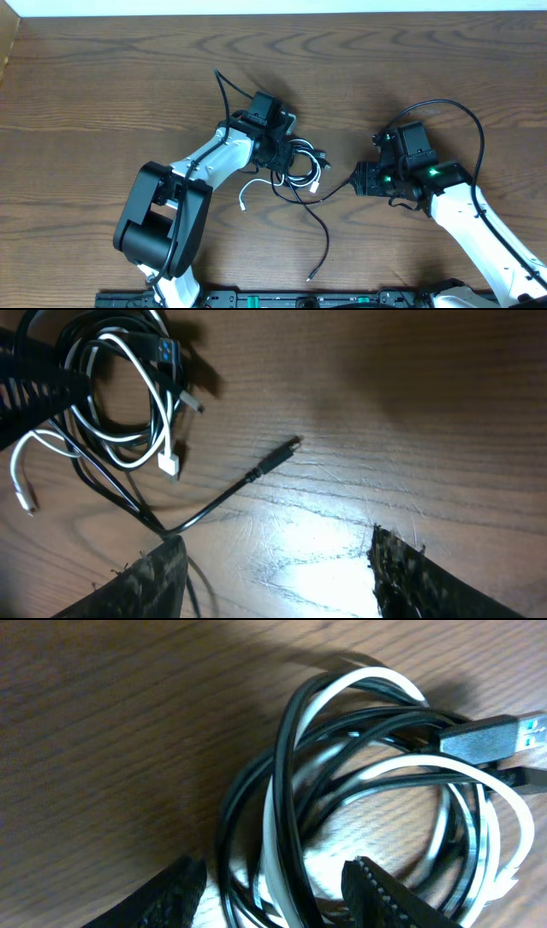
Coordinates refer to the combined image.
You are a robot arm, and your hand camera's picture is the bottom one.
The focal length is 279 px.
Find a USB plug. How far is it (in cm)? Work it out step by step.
Pixel: (490, 736)
Opposite edges: (490, 717), (498, 759)
Size in pixels = sqrt((498 - 490)^2 + (759 - 717)^2) = 43 px
Real size ≈ 1.5 cm
Distance = focal length * real size / size in pixels = 279 * 1.5 / 43 = 9.7 cm
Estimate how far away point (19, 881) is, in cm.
8.9
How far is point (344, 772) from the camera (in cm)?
10.4
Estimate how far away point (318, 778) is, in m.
0.095
